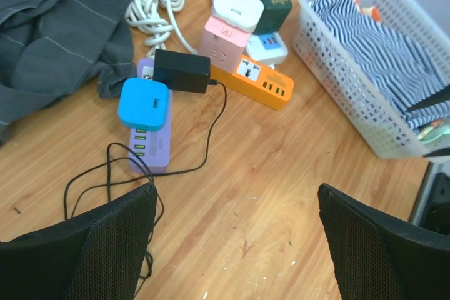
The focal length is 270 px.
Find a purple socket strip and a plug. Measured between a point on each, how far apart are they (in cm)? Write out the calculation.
Purple socket strip: at (149, 142), depth ≈ 33.5 cm
Plug: at (182, 69), depth ≈ 33.6 cm
Gap in the image plane ≈ 10.0 cm
Depth gap = 33.6 − 33.5 = 0.1 cm
Total distance = √(gap in the image plane² + depth gap²) = √(10.0² + 0.1²) = 10.0 cm
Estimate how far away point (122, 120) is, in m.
0.32
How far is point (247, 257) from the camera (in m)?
0.35
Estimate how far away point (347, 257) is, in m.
0.11
